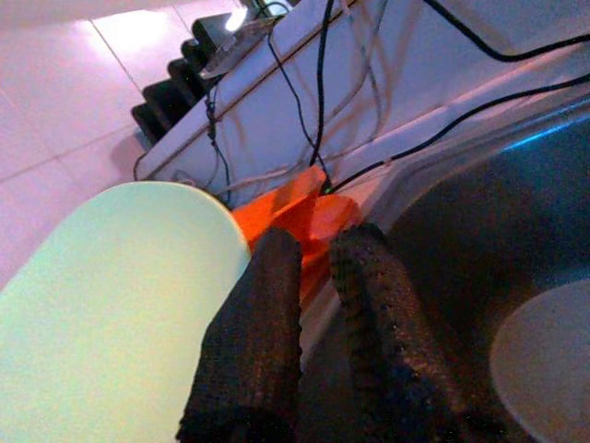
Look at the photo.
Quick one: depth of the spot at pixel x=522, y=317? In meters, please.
Approximately 0.316 meters.

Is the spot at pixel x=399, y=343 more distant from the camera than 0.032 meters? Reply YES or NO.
YES

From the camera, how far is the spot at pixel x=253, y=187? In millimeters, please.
Its depth is about 674 millimeters.

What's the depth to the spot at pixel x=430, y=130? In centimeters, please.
Roughly 45.1 centimeters from the viewpoint.

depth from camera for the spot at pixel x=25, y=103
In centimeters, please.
It's 80.6 centimeters away.

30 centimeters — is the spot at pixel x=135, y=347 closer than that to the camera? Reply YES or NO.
YES

